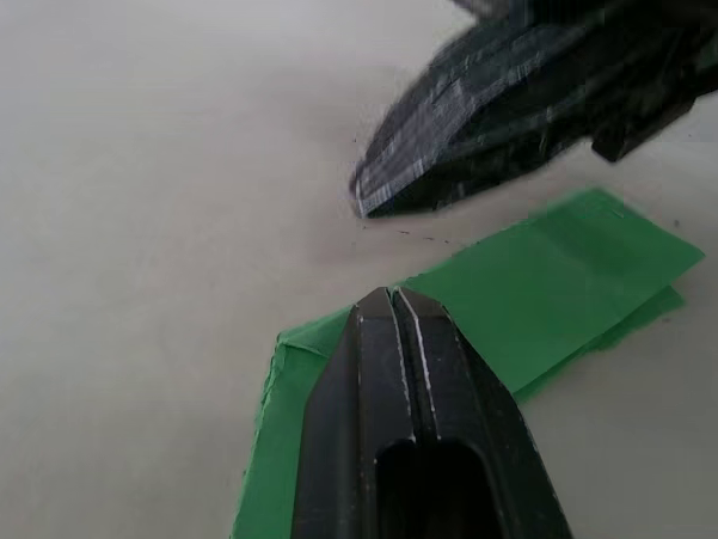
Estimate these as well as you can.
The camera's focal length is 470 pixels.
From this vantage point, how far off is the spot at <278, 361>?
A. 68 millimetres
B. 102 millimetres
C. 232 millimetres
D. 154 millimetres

B

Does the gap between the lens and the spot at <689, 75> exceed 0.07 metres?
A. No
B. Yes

B

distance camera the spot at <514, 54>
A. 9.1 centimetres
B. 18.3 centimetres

A

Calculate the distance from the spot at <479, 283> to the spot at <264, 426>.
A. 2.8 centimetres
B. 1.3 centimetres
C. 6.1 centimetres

C

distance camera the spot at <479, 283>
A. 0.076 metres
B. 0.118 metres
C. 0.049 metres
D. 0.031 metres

B

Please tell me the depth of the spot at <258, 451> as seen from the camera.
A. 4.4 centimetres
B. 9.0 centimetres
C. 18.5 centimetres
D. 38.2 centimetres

B

